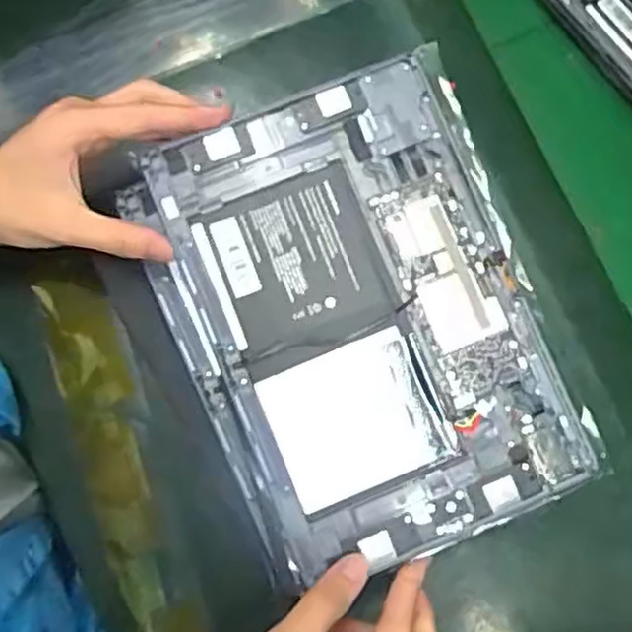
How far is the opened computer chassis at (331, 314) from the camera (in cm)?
40.5
